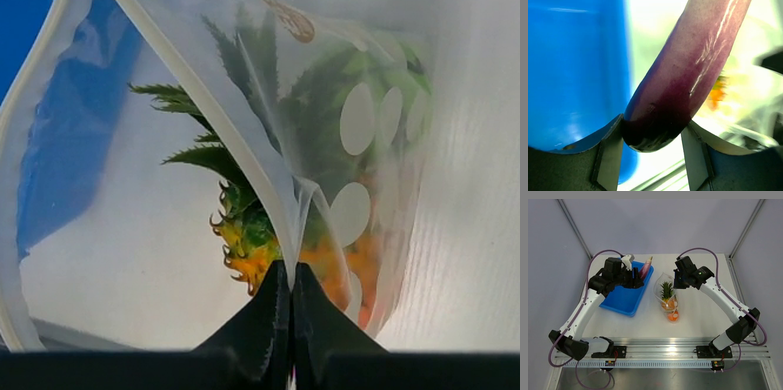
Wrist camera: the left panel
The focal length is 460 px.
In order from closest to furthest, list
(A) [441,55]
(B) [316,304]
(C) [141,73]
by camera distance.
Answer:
(B) [316,304] < (A) [441,55] < (C) [141,73]

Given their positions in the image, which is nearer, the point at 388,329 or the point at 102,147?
the point at 388,329

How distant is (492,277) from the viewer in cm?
33.9

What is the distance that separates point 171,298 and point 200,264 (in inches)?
1.92

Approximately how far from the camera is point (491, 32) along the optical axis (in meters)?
0.31

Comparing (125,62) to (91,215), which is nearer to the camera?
(125,62)

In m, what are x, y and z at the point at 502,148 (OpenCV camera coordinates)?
(0.175, -0.034, 0.319)

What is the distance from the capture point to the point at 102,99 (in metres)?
0.38

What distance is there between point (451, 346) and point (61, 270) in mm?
376

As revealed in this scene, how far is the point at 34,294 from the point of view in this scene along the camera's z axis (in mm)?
494

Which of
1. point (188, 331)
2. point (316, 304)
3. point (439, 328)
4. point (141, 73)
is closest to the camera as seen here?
point (316, 304)

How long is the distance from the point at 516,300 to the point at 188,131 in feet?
0.97

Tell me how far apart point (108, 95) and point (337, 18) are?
0.628ft

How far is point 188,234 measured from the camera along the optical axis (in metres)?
0.42

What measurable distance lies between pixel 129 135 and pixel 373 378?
0.41 meters

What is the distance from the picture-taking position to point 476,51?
313 millimetres

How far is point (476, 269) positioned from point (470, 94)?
0.13m

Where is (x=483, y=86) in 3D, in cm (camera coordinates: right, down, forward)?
(15.8, -7.7, 31.6)

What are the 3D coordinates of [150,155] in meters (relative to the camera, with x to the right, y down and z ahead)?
(-0.096, -0.034, 0.414)

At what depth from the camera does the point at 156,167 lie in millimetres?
415

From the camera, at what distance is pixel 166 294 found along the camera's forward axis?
0.44 meters

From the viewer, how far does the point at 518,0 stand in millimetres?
299

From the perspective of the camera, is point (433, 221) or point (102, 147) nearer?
point (433, 221)
